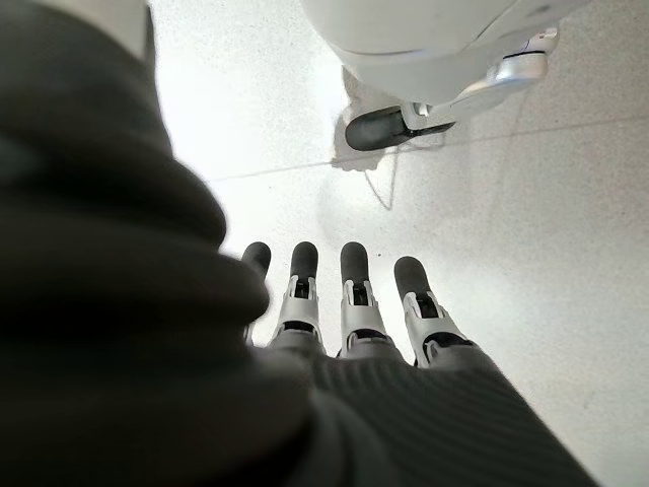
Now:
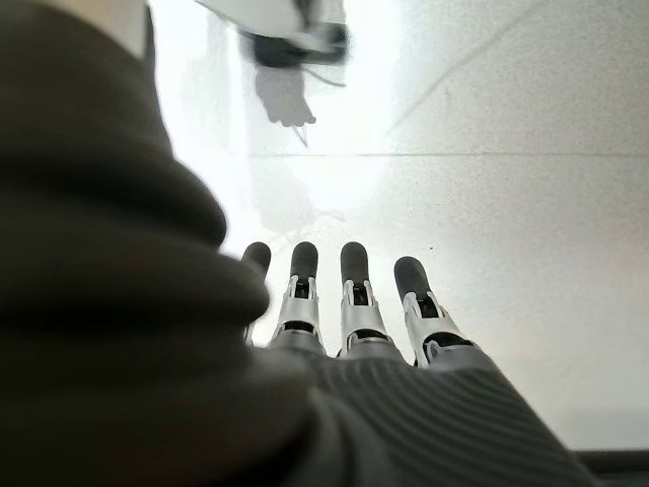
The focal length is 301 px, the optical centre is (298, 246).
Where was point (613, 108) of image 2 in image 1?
[548, 73]
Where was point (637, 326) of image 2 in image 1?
out of view
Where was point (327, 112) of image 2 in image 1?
[247, 134]
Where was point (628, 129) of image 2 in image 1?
[577, 93]
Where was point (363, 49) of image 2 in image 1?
[269, 72]
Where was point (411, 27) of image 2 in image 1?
[308, 44]
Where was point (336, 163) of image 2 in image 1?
[264, 180]
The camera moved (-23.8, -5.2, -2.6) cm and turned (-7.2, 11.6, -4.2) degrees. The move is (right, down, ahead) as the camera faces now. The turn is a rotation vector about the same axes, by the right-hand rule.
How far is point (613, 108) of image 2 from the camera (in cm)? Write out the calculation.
Match in image 1: (548, 73)
Lens distortion: too large to triangulate
Estimated depth ≈ 49.5 cm
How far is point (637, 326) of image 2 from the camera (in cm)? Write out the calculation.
Match in image 1: out of view, so can't triangulate
Estimated depth ≈ 64.2 cm
